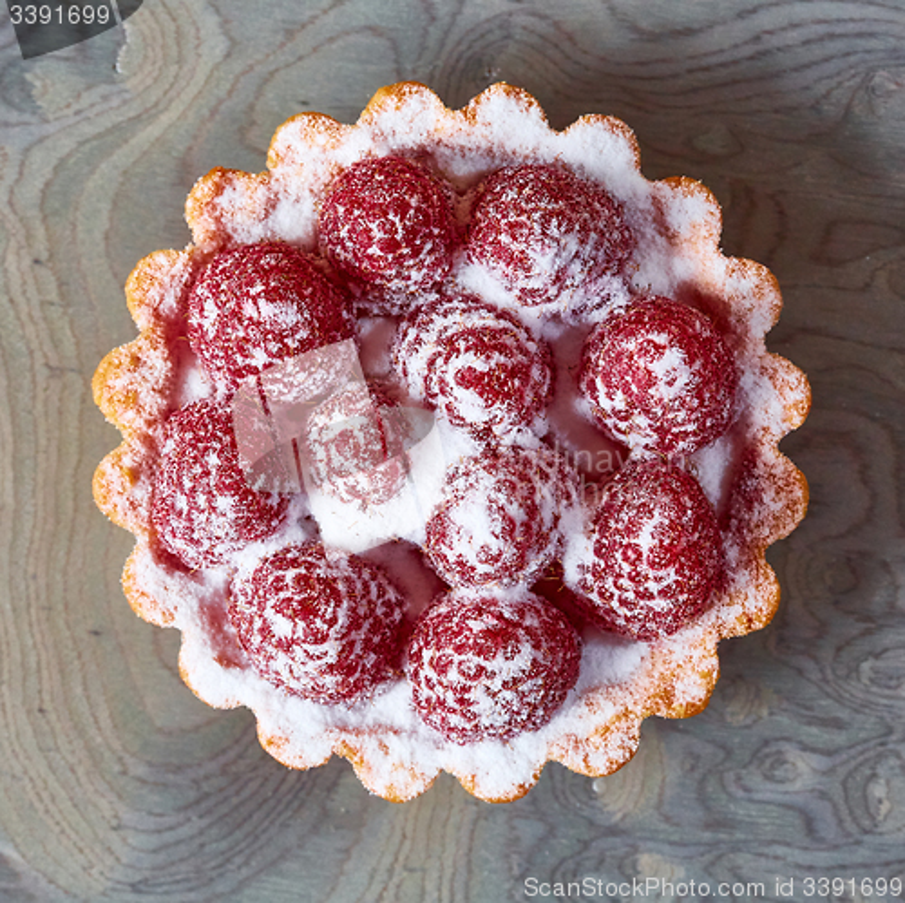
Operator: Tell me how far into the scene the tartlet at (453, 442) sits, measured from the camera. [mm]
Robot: Around 151 mm.
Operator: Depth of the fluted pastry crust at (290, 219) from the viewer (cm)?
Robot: Around 15.5 cm.
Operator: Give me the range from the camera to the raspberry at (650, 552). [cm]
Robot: Around 14.5 cm.
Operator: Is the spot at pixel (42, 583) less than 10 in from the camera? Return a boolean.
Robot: True
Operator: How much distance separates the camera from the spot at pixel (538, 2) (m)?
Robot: Around 0.174 m.
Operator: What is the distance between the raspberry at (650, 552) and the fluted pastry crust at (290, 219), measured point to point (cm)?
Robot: Around 6.0 cm.
